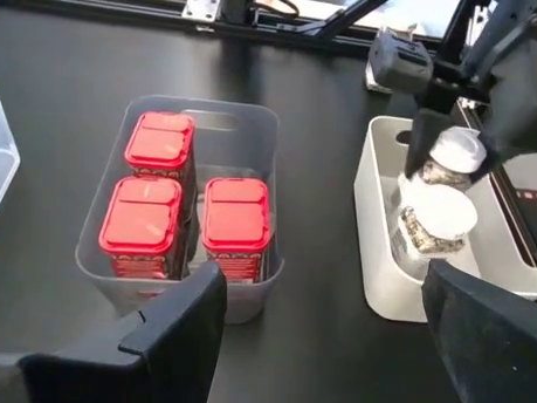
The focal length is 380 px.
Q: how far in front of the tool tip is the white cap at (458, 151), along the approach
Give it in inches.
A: 7.9 in
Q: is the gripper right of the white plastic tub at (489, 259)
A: nope
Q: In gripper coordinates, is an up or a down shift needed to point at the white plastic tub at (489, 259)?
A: down
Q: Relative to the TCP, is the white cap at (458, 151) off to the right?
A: yep
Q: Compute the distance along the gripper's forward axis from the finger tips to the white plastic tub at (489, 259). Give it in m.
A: 0.246 m
